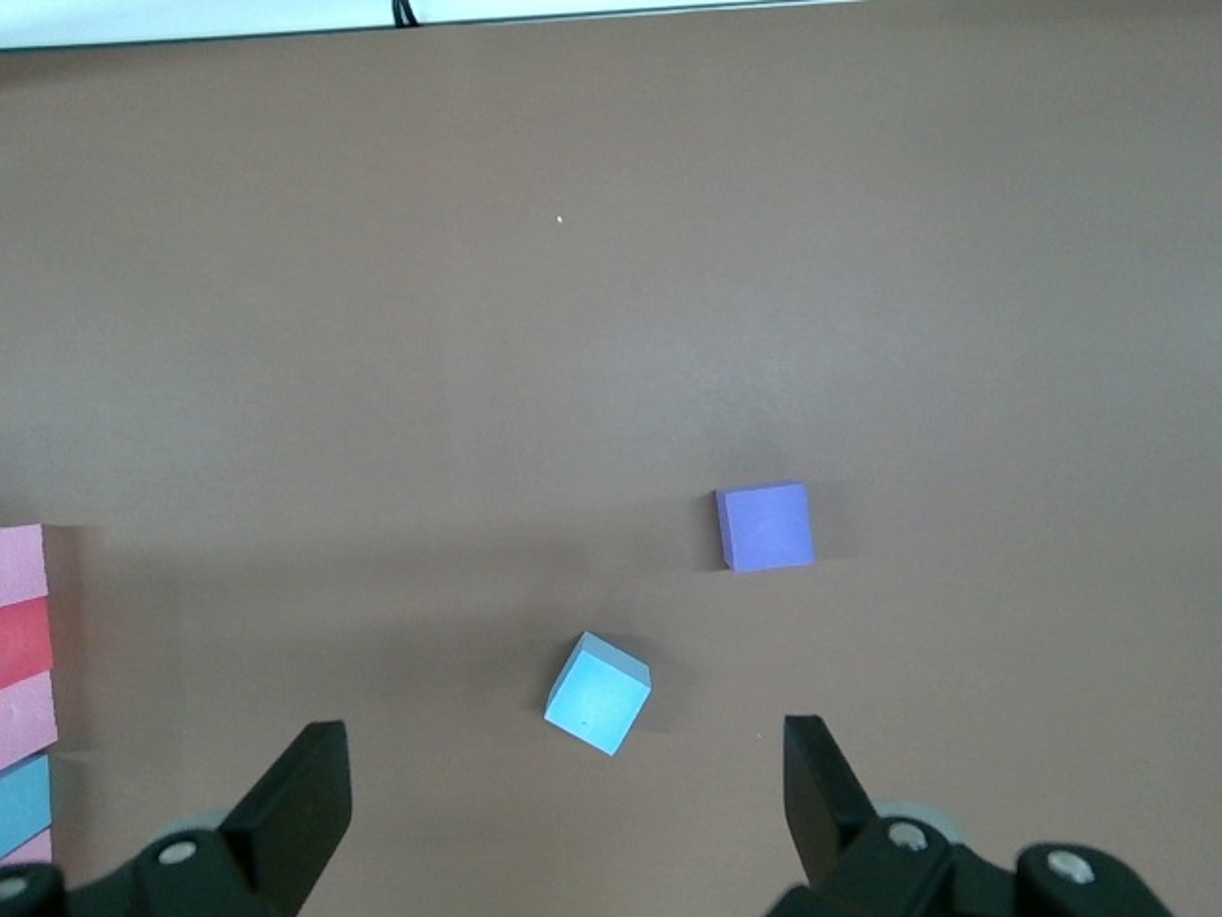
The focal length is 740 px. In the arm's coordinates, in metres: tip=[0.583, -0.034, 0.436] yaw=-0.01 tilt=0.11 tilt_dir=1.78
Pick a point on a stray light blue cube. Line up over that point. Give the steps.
Stray light blue cube: at (600, 692)
Where the gripper would land: (611, 530)
Error right in the picture ≈ -0.008 m
Error up in the picture ≈ -0.114 m
Picture right, in the arm's axes = (cos(yaw), sin(yaw)) = (cos(-0.01), sin(-0.01)) = (1.000, -0.010)
Picture up, in the arm's axes = (-sin(yaw), cos(yaw)) = (0.010, 1.000)
Move = error right × picture right + error up × picture up = -0.008 × (1.000, -0.010) + (-0.114) × (0.010, 1.000) = (-0.009, -0.114) m
New position = tip + move = (0.583, -0.034) + (-0.009, -0.114) = (0.574, -0.148) m
Distance to move = √((-0.009)² + (-0.114)²) = 0.114 m
Lined up already (within 0.02 m)? 0.114 ≥ 0.02, so no
